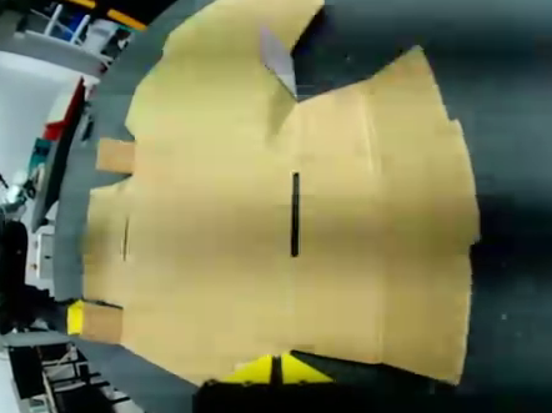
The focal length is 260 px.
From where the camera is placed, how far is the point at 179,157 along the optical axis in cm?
20.3

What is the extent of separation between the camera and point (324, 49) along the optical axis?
15.0cm

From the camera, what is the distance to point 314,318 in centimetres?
11.3

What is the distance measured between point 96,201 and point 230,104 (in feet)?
0.684

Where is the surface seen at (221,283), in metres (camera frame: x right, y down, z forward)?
(-0.033, 0.046, 0.149)

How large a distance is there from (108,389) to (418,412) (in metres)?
2.892

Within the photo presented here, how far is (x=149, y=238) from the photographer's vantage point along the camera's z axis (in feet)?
0.673

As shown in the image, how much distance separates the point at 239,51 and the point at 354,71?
0.365ft

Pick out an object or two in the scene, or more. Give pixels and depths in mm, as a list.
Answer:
- cardboard (292,222): 132 mm

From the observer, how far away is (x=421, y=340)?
75mm

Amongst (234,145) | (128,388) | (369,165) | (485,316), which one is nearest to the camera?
(485,316)

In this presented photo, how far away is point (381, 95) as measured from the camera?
0.388ft

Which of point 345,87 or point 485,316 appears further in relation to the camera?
point 345,87

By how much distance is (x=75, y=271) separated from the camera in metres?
0.343

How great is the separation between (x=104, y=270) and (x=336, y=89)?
0.285 metres

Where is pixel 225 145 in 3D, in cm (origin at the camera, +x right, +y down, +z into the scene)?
(-3.4, -4.3, 17.4)

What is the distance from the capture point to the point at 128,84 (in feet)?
1.213

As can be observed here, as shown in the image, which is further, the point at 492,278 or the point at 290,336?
the point at 290,336
